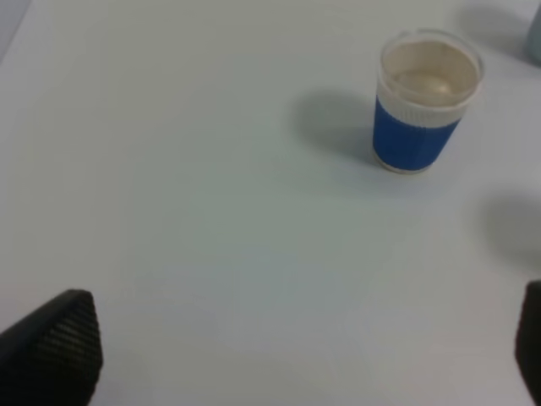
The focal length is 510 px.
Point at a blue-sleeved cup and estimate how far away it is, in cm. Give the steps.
Location: (431, 71)
Edge pixels: (418, 171), (436, 30)
Apparent size = √((436 - 418)² + (171 - 30)²) = 142 px
True size ≈ 11.2 cm
Depth = focal length · true size / apparent size = 510 · 11.2 / 142 = 40.2 cm
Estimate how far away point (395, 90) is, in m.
0.352
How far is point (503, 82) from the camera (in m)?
0.498
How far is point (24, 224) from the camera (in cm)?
40.3
